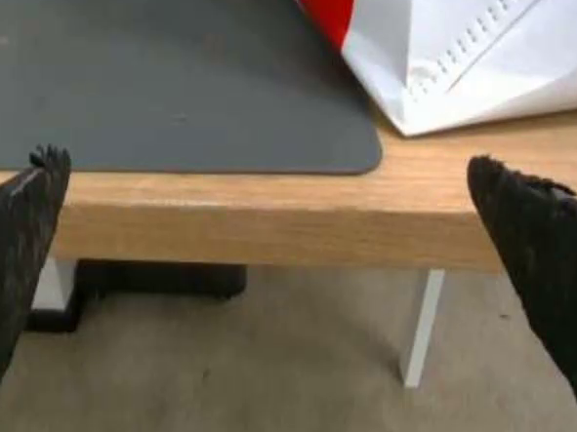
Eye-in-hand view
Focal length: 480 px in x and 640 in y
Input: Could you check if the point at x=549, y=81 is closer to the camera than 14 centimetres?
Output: No
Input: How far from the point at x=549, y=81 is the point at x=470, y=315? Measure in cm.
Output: About 112.7 centimetres, straight-line.
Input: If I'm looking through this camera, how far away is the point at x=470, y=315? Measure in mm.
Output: Roughly 1298 millimetres.
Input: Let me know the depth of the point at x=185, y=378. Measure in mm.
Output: I'd say 1067 millimetres.
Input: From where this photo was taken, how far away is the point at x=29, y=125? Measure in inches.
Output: Roughly 9.5 inches.
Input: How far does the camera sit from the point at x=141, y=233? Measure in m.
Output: The point at x=141, y=233 sits about 0.216 metres away.
